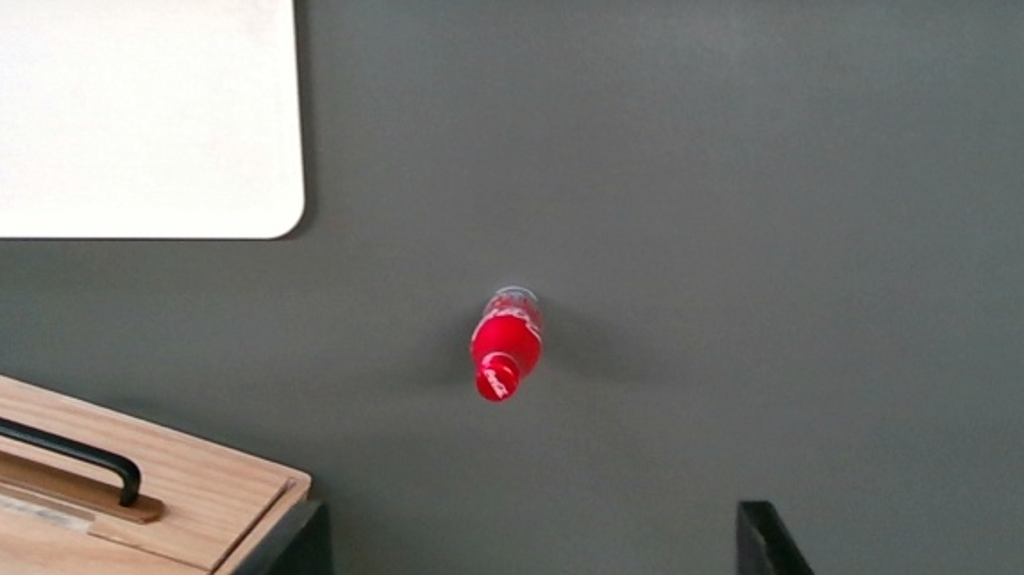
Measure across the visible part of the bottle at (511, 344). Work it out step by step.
Real span ~ 5.1 cm
Endpoints: (470, 344), (540, 344)
Span in pixels = 540 - 470 = 70 px
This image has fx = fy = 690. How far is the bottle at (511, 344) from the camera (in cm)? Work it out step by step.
Depth = focal length * real span / span in pixels = 690 * 5.1 / 70 = 50.3 cm
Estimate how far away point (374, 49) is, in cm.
57.1
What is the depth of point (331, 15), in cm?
56.5
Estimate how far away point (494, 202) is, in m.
0.599
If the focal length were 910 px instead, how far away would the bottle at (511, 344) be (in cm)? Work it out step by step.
Depth = focal length * real span / span in pixels = 910 * 5.1 / 70 = 66.3 cm
